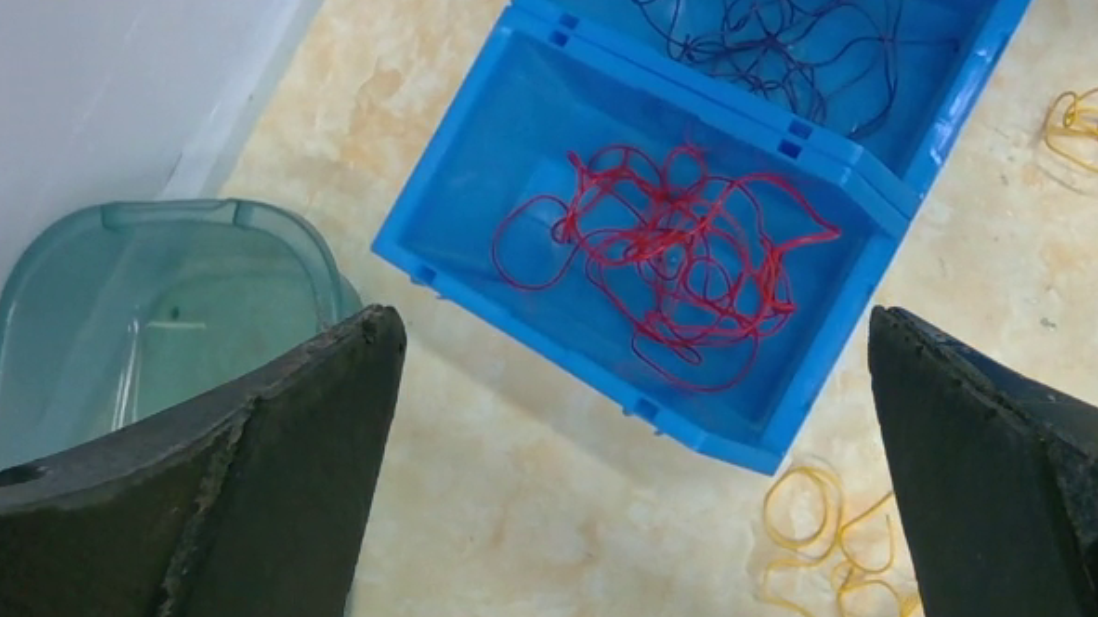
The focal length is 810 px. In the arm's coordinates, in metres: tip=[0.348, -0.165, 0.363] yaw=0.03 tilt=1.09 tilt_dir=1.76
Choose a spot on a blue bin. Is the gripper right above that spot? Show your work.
Blue bin: pixel (556, 99)
Spot straight below the gripper: (790, 368)
Offset right in the picture ≈ -0.137 m
Offset up in the picture ≈ 0.165 m
Picture right, in the arm's axes = (cos(yaw), sin(yaw)) = (cos(0.03), sin(0.03)) = (1.000, 0.030)
Picture up, in the arm's axes = (-sin(yaw), cos(yaw)) = (-0.030, 1.000)
Move = offset right · picture right + offset up · picture up = -0.137 · (1.000, 0.030) + 0.165 · (-0.030, 1.000) = (-0.142, 0.161) m
Target = tip + move = (0.348, -0.165) + (-0.142, 0.161) = (0.206, -0.004) m
Length of the move = √((-0.142)² + 0.161²) = 0.215 m
Lined up (within 0.02 m)? 0.215 ≥ 0.02, so no
